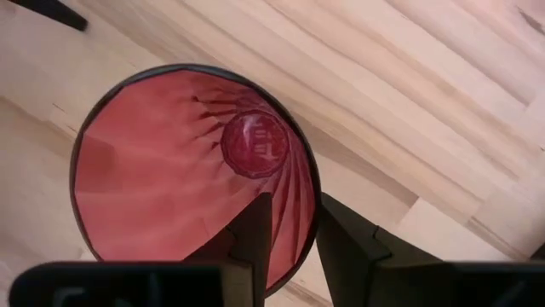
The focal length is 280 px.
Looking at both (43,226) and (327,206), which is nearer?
(327,206)

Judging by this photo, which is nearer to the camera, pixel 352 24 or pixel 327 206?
pixel 327 206

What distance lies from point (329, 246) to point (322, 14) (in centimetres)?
21.3

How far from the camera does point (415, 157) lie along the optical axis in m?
0.248

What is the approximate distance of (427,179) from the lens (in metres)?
0.250

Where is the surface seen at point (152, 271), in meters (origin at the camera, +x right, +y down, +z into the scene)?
(-0.015, 0.015, 0.035)

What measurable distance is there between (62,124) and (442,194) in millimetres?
359

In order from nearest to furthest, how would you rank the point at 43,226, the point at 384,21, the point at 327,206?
the point at 327,206
the point at 384,21
the point at 43,226

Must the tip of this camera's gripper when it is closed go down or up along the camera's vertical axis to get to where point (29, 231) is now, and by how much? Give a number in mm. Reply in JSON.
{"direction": "down", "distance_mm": 58}

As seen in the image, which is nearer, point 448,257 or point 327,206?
point 327,206

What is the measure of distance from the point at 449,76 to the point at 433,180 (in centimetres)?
9.3

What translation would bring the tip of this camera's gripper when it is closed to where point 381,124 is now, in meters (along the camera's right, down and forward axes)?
(0.087, -0.045, 0.137)

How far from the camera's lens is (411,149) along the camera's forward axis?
0.247 meters

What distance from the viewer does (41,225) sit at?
0.895 ft

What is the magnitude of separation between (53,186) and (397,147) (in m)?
0.328

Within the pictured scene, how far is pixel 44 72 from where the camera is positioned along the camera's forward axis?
25.4 cm

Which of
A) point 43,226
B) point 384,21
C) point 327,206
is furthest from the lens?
point 43,226

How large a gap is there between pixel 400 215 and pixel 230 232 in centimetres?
22.7

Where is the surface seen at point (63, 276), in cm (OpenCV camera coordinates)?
(-2.7, 1.6, 3.5)

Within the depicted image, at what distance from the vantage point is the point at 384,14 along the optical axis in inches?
9.25

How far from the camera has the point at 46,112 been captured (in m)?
0.258

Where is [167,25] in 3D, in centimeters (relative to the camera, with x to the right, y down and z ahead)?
(-9.2, -11.5, 24.2)

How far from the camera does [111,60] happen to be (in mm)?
249

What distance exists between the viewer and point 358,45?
0.785 ft

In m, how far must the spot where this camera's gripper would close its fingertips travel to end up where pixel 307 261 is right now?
0.177

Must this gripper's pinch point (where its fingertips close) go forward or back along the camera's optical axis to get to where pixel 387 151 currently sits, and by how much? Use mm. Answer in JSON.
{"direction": "forward", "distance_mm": 139}

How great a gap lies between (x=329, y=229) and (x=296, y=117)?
171 millimetres
